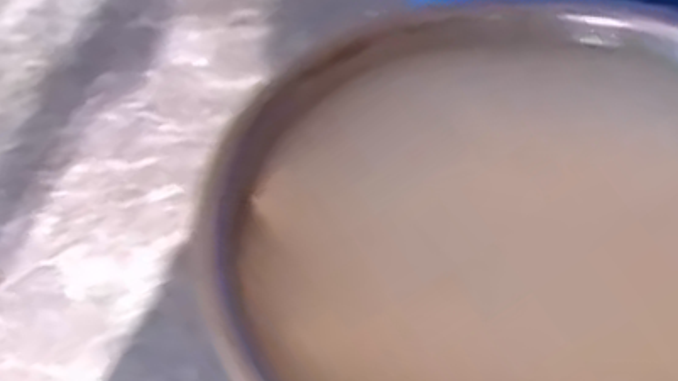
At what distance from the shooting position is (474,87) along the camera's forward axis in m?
0.706

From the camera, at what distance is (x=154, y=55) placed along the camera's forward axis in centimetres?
208.3

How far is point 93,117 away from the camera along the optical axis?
1.942m

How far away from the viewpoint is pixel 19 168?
1885 millimetres

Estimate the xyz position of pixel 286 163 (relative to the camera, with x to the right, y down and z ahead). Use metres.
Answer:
(-0.032, -0.016, 0.680)

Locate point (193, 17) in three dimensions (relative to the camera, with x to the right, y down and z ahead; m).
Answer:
(-0.274, -0.322, 2.146)

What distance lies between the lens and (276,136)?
27.98 inches

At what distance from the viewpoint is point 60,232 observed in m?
1.792

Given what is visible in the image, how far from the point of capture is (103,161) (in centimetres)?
190.2

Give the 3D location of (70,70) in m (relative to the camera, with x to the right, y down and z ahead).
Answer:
(-0.474, -0.212, 1.990)

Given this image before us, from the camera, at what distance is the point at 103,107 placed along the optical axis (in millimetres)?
1956

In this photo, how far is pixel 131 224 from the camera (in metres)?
1.823
